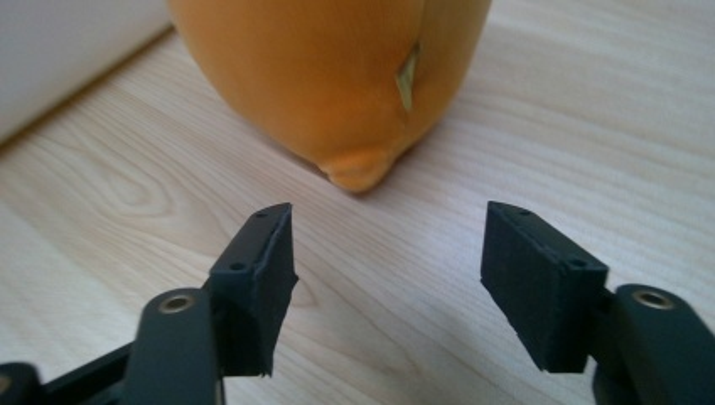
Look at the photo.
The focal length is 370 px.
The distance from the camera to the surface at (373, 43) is 101 mm.
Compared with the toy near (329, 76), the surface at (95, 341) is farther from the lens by 24 mm.
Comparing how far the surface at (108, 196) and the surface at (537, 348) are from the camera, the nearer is the surface at (537, 348).
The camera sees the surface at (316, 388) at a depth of 119 mm.
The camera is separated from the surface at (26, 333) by 136 mm.
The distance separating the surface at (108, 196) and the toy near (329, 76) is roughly 125 mm.
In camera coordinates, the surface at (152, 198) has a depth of 165 mm.
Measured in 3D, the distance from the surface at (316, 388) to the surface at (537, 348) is 73 mm.
